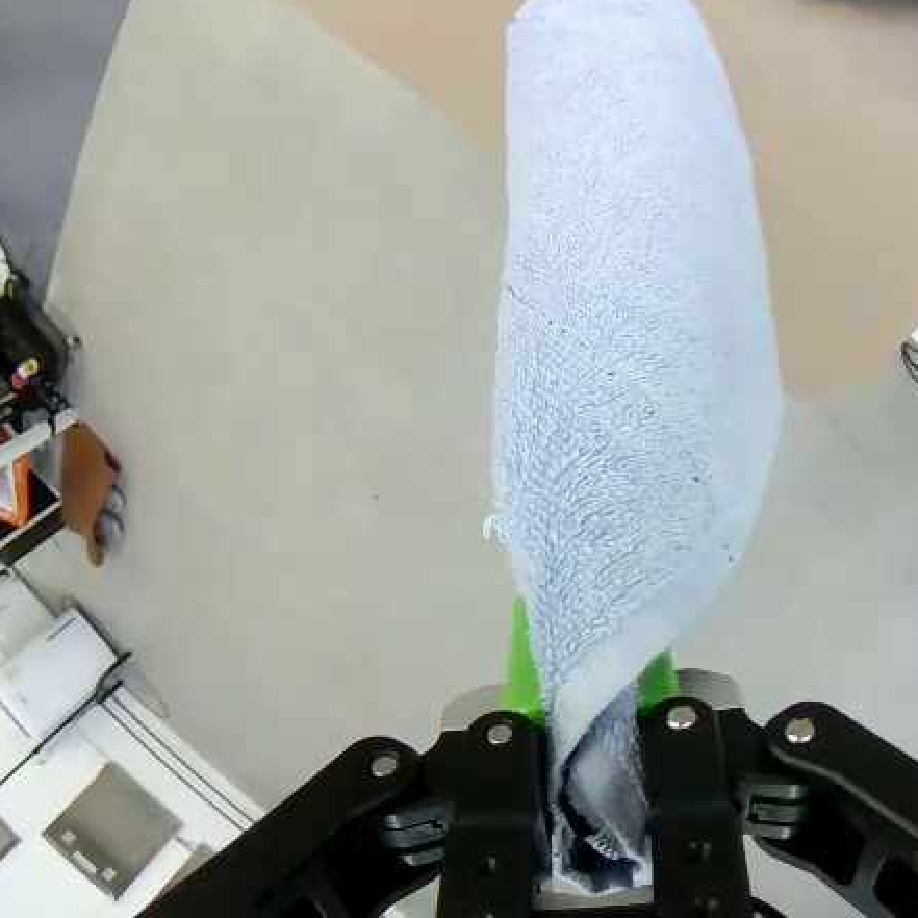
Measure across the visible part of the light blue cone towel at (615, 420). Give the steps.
Physical size ≈ 5.7 cm
Edges: (496, 415), (777, 428)
Apparent size = √((777 − 496)² + (428 − 415)²) = 281 px
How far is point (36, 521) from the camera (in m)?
2.52
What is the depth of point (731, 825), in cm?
8.3
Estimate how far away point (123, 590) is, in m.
2.74
